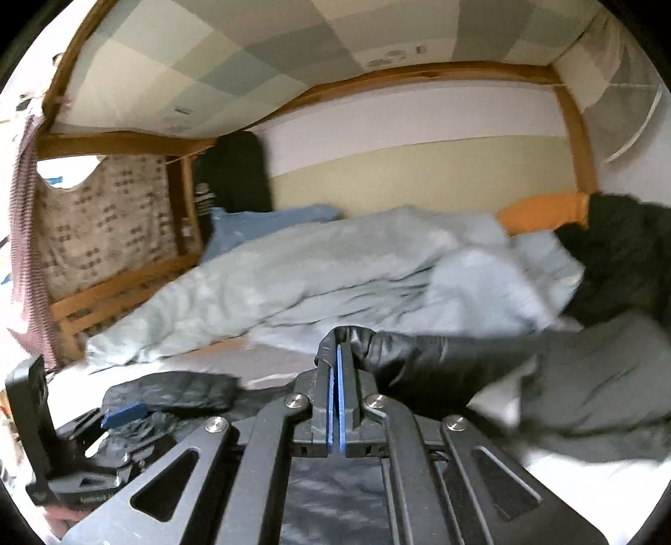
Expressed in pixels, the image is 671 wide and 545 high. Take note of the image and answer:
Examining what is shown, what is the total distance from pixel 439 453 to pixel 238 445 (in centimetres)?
6.1

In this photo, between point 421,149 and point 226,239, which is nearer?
point 421,149

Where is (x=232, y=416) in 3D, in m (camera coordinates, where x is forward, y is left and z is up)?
(0.379, 0.175, -0.228)

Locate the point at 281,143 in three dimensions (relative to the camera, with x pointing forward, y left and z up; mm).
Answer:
(1079, 255, 669)

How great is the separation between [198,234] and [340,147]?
91.5 centimetres

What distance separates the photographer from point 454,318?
50.3 cm

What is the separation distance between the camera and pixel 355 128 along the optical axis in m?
0.962

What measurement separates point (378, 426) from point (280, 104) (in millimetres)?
1208

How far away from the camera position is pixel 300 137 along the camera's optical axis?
104.4cm

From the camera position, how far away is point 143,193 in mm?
992

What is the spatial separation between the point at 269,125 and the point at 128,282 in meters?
1.012

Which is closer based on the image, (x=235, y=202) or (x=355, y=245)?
(x=355, y=245)

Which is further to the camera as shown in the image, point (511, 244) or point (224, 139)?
point (224, 139)

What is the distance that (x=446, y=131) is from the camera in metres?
0.851

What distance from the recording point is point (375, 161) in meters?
0.984

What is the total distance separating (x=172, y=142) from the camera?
3.519ft

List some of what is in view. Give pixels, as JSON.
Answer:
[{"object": "jacket", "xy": [436, 364]}, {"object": "black coat", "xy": [621, 260]}]

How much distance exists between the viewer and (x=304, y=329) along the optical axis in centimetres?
68.4
